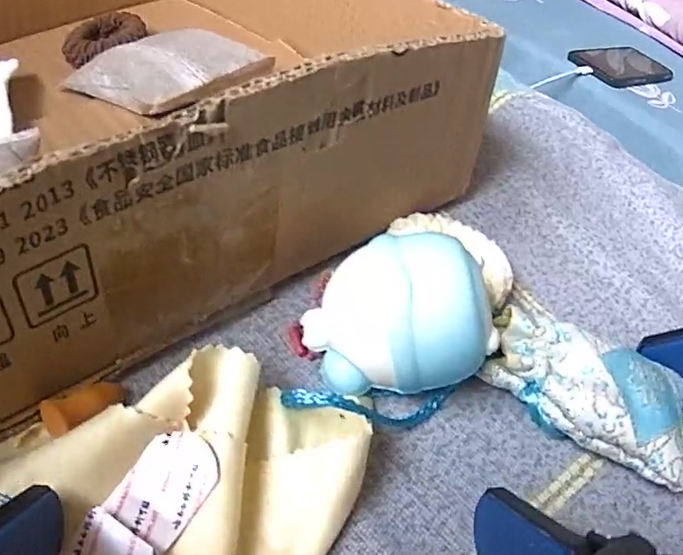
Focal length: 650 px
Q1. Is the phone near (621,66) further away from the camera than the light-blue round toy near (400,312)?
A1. Yep.

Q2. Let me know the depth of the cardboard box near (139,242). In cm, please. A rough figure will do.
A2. 16 centimetres.

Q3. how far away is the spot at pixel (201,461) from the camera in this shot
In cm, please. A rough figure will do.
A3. 16 centimetres.

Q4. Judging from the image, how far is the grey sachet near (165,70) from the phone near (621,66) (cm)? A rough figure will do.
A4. 67 centimetres.

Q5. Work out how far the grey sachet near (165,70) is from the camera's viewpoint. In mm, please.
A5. 240 millimetres.

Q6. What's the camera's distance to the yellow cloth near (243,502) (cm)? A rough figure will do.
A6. 16 centimetres.

